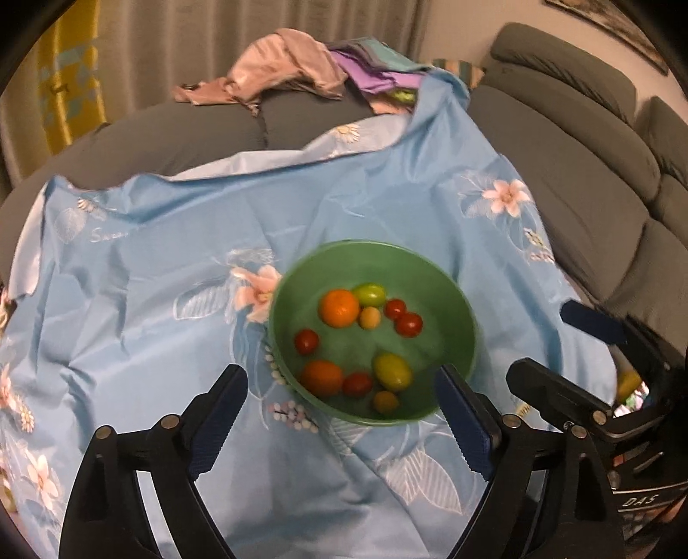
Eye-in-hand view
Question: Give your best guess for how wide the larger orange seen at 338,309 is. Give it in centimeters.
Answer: Something like 4.7 centimeters.

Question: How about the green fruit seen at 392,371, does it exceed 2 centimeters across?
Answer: yes

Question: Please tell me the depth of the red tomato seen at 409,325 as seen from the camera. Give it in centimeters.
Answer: Roughly 30.4 centimeters from the viewpoint.

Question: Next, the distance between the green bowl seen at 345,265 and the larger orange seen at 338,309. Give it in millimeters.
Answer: I'd say 56 millimeters.

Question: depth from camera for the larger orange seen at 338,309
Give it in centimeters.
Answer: Depth: 29.4 centimeters.

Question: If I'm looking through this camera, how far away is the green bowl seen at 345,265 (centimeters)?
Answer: 31.4 centimeters or so.

